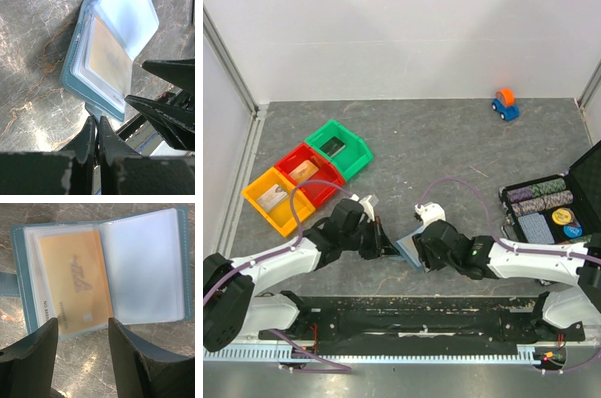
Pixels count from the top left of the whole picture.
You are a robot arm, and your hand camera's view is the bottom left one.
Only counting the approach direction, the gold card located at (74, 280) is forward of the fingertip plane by 3 cm.
